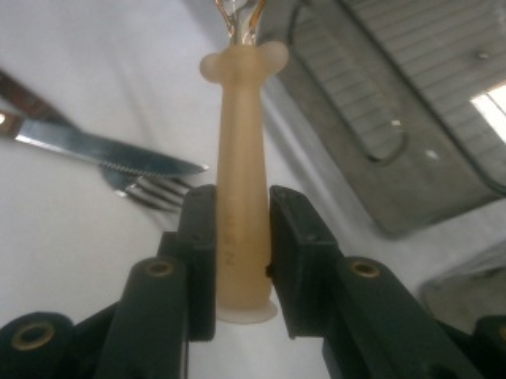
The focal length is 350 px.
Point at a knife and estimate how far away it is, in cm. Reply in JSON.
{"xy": [122, 157], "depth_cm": 18.6}
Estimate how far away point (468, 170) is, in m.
0.114
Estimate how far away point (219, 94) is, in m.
0.210
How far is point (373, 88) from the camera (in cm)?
14.0
